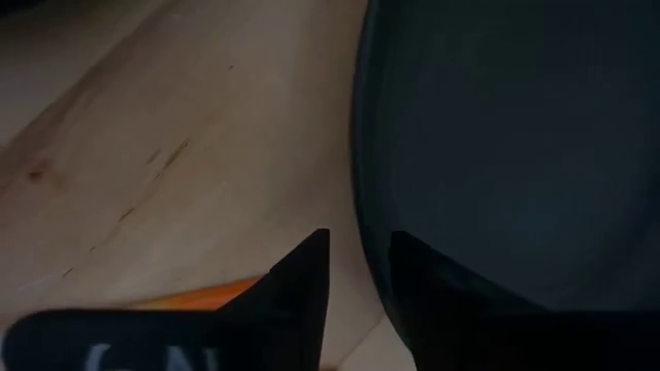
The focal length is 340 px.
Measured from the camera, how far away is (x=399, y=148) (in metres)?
0.12

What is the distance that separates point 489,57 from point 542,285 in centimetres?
11.3

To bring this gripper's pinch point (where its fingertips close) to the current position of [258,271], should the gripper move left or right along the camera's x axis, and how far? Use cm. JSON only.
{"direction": "left", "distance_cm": 3.7}

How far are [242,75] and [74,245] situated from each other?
0.07 metres

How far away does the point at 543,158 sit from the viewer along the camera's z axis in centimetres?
15.3

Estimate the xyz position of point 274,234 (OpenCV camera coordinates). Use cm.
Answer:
(-2.0, 1.6, 11.8)

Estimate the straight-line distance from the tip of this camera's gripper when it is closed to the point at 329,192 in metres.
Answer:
0.03

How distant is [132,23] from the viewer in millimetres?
90

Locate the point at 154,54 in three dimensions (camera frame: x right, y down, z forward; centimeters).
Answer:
(-5.0, -3.8, 9.3)

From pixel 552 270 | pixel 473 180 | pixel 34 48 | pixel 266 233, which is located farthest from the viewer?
pixel 552 270

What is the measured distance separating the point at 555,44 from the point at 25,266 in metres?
0.21

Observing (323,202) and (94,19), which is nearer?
(94,19)

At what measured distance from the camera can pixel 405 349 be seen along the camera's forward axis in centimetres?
15.4

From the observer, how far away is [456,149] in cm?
13.5

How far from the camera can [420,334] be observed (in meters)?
0.08

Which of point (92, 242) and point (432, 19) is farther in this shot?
point (432, 19)

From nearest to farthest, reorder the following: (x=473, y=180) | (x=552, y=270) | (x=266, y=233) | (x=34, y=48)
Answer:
(x=34, y=48) → (x=266, y=233) → (x=473, y=180) → (x=552, y=270)

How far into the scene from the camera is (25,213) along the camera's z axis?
90 mm

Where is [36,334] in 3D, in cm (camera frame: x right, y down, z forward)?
(-3.1, 1.5, 3.4)

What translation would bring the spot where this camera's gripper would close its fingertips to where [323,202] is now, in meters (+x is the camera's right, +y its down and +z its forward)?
(-0.014, -0.014, 0.013)

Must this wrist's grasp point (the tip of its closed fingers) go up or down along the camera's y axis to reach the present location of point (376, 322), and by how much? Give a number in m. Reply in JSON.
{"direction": "down", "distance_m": 0.038}

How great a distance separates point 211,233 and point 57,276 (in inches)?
1.74

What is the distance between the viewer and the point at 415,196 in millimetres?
129

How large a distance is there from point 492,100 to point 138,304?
0.15 meters

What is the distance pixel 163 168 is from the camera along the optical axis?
0.10 m

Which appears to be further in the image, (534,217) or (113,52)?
(534,217)
